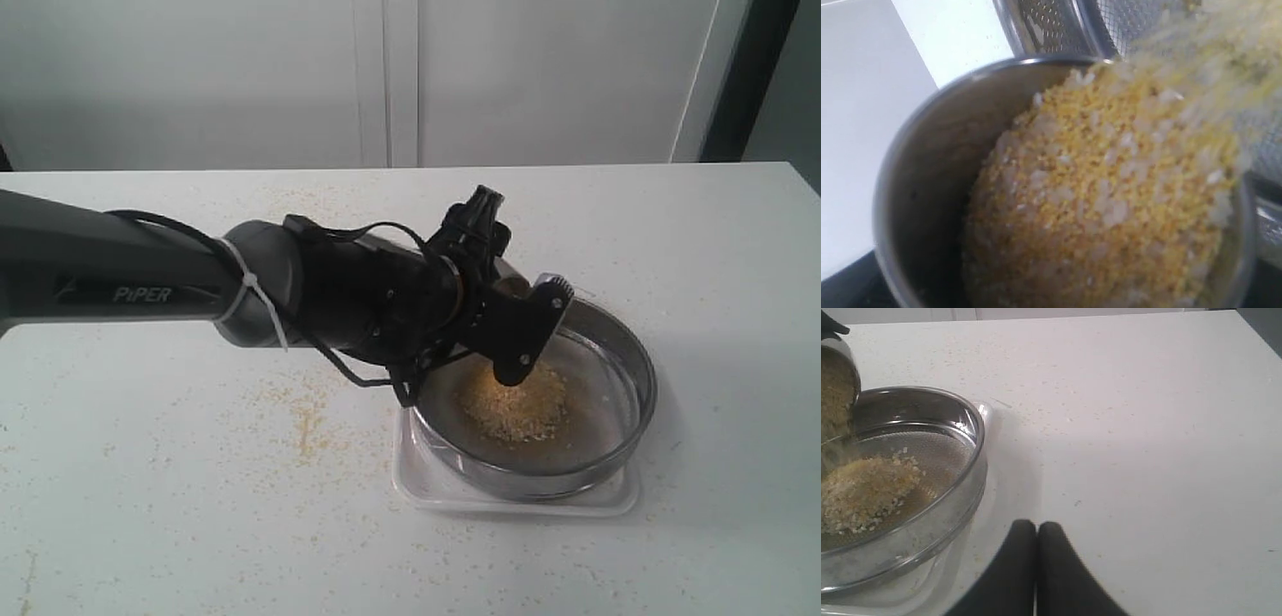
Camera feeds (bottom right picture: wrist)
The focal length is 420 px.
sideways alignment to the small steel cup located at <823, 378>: 6.3 in to the left.
